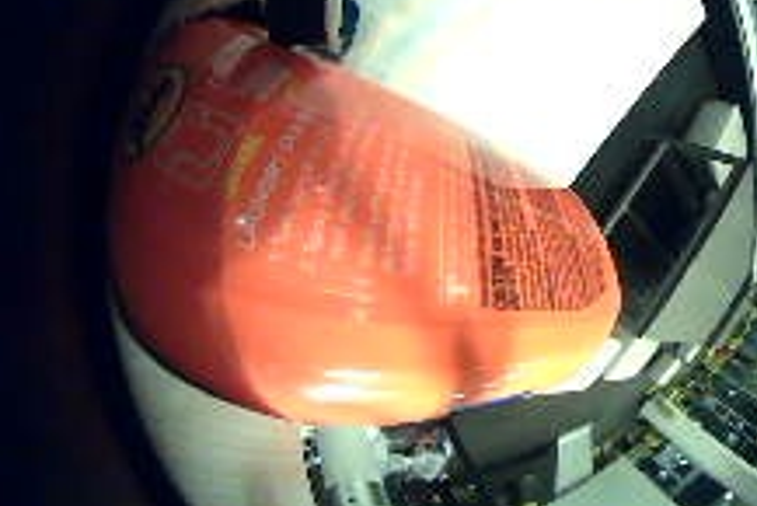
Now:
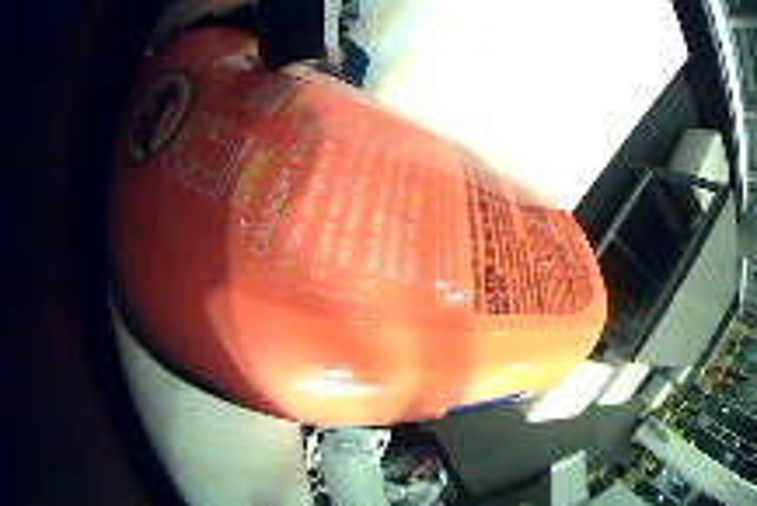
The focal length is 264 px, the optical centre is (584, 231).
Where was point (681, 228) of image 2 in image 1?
[696, 202]
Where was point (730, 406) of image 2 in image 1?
[737, 388]
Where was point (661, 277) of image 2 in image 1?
[673, 252]
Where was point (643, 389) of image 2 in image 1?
[651, 366]
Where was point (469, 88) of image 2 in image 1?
[464, 37]
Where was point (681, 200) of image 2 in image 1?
[696, 173]
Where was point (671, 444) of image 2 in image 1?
[676, 423]
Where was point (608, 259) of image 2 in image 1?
[619, 233]
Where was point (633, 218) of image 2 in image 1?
[646, 190]
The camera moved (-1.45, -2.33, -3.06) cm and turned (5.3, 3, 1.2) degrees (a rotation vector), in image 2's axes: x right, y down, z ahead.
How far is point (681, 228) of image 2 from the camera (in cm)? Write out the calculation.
Match in image 1: (696, 202)
Lens distortion: small
Corrected for the turn = (696, 202) rotated by (-5.3, -3, -1.2) degrees = (679, 225)
Disparity in y = 225 - 228 = -3 px, too small to triangulate
Depth by eye: about 222.3 cm
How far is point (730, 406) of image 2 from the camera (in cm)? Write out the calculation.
Match in image 1: (737, 388)
Lens distortion: too large to triangulate
Depth by eye: about 410.2 cm
